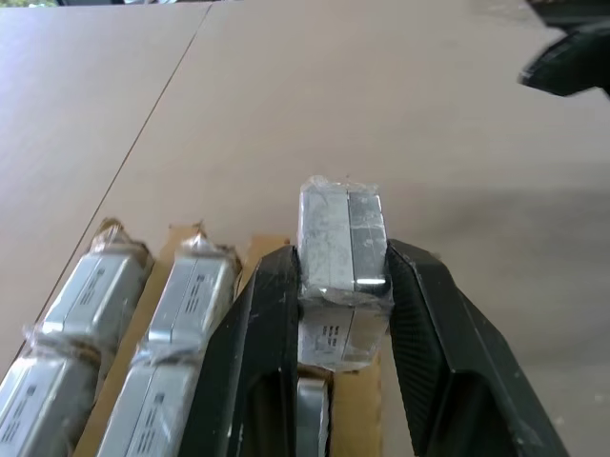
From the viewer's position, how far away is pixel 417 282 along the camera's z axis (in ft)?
0.238

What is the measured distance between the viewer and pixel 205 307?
14.8 centimetres

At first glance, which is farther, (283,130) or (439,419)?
(283,130)

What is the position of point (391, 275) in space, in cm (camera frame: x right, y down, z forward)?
(1.9, 1.0, 8.4)

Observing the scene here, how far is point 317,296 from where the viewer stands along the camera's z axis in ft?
0.268

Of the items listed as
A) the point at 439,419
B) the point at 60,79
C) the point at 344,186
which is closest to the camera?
the point at 439,419

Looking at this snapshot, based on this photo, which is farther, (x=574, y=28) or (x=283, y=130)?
(x=283, y=130)

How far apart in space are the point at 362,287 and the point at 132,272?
125mm

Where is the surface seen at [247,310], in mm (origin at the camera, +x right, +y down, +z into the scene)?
(-11, 14, 68)

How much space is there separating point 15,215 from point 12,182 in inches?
1.58

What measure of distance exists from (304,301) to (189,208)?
19.2 centimetres

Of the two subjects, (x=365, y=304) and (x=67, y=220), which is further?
(x=67, y=220)

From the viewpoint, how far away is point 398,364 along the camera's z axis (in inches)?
3.13

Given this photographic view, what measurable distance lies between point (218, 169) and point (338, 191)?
19.1 centimetres

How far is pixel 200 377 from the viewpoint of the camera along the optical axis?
0.059m

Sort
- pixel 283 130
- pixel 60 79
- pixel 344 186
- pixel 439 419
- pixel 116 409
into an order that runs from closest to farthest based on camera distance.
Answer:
1. pixel 439 419
2. pixel 344 186
3. pixel 116 409
4. pixel 283 130
5. pixel 60 79

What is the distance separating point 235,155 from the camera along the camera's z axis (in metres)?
0.284

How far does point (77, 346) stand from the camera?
0.472 feet

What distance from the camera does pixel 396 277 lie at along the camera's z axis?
0.081 m

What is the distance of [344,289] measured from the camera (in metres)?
0.082

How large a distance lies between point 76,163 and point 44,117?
0.282 ft

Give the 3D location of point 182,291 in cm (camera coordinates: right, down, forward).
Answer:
(-5.1, 2.4, 15.3)

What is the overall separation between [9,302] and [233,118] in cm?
20.0
